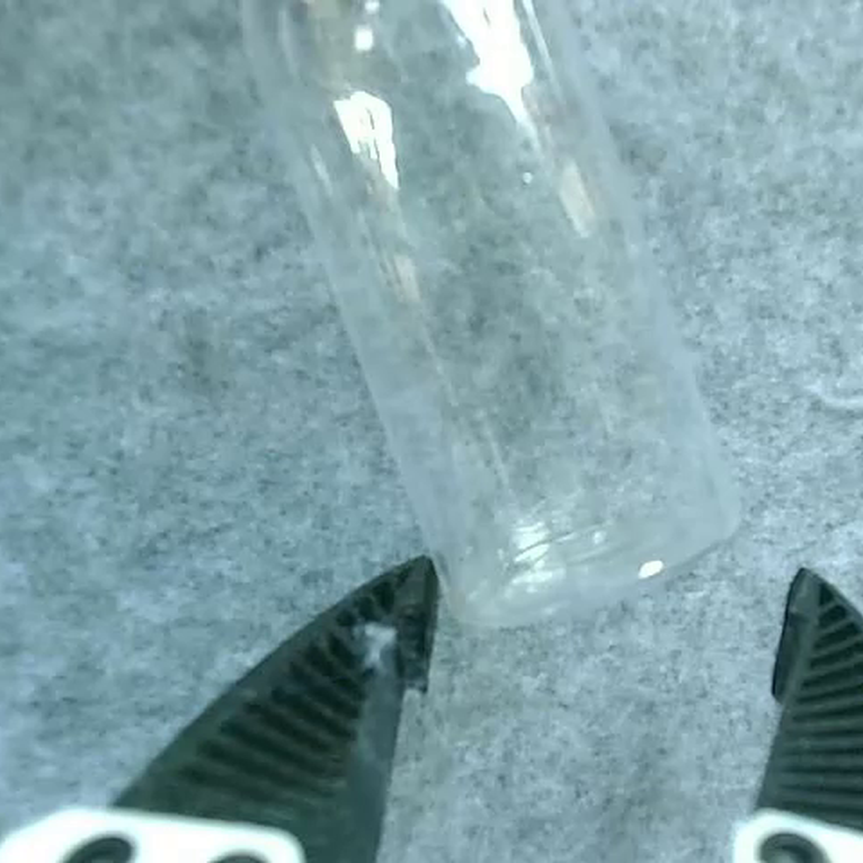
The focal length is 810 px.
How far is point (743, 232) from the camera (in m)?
0.14
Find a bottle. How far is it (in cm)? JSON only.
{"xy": [455, 169], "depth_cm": 12.9}
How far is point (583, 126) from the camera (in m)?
0.13
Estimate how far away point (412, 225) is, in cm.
12.7
